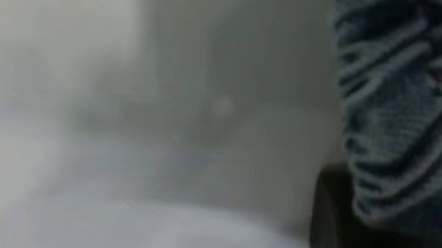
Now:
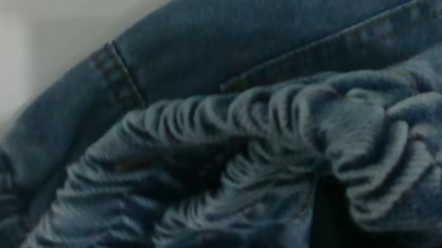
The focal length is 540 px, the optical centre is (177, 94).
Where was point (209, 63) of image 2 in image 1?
out of view
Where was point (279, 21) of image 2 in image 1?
out of view
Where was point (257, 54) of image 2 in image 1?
out of view
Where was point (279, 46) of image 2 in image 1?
out of view
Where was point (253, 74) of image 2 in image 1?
out of view
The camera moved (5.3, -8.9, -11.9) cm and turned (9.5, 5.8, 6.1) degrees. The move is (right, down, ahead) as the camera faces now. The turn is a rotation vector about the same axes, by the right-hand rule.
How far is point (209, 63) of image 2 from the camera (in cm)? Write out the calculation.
Match in image 1: out of view, so can't triangulate
Estimated depth ≈ 20.9 cm
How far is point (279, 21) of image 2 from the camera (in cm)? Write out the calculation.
Match in image 1: out of view, so can't triangulate
Estimated depth ≈ 21.3 cm
